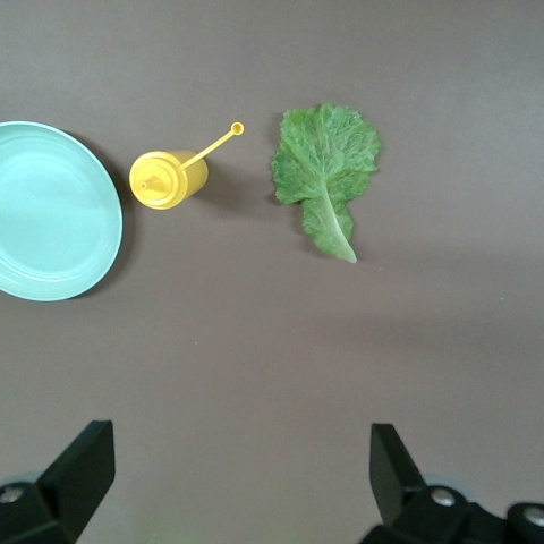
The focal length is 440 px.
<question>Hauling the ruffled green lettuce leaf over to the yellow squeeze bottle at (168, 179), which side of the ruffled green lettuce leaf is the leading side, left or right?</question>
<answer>Left</answer>
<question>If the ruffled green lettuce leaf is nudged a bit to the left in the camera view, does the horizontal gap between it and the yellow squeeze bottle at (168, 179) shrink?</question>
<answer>Yes</answer>
